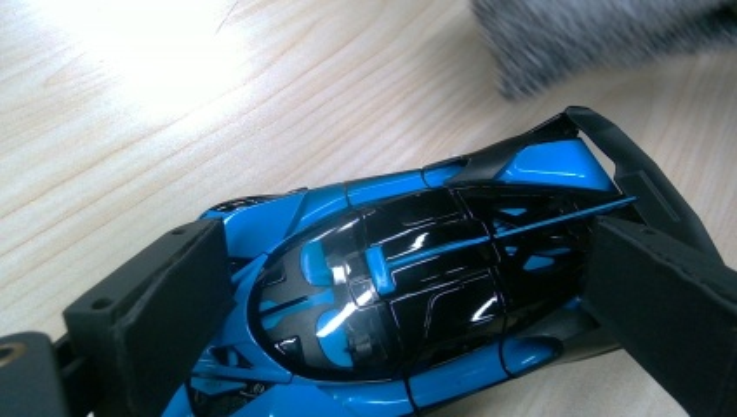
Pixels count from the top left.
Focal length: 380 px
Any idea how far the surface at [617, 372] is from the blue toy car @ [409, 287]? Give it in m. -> 0.078 metres.
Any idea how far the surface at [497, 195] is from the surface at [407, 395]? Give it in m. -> 0.057 metres.
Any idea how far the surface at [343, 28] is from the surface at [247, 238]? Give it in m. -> 0.125 metres.
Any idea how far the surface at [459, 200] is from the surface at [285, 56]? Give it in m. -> 0.112 metres.
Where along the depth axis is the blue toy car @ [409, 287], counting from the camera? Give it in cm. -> 8.7 centimetres.
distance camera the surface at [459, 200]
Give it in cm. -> 10.0 centimetres.
